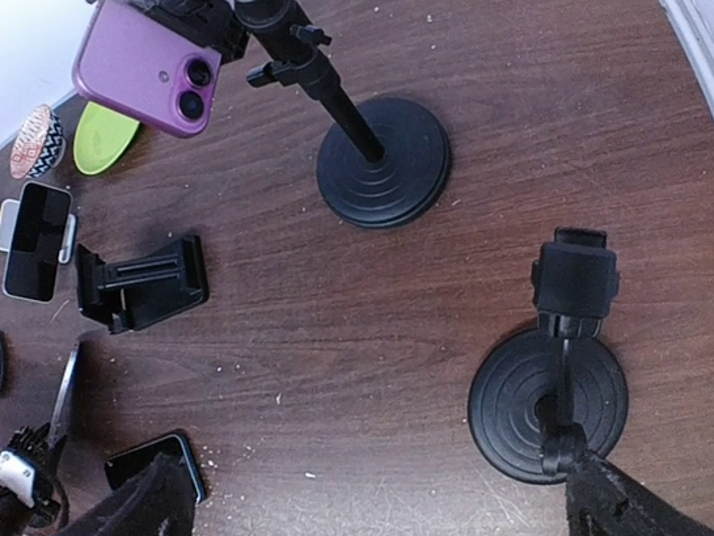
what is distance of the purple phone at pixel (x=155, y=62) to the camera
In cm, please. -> Roughly 17 centimeters.
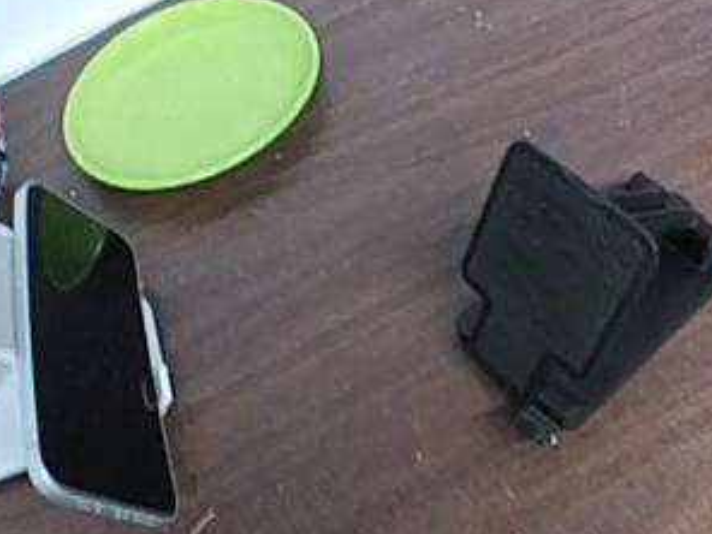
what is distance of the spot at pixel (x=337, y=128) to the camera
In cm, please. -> Roughly 43 centimeters.
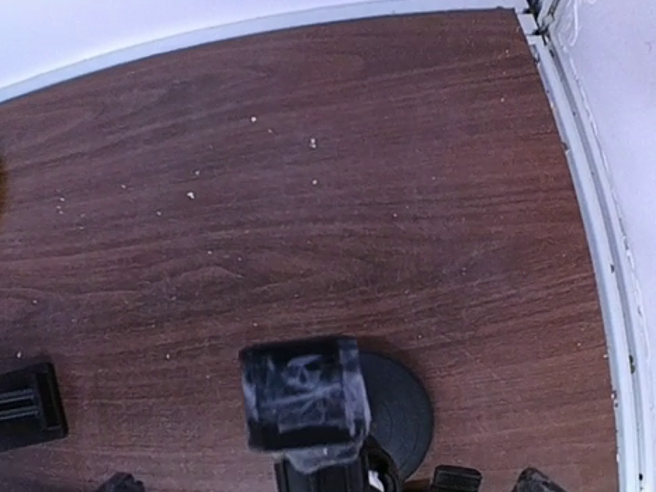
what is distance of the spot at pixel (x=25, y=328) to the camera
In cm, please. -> Roughly 38 centimeters.
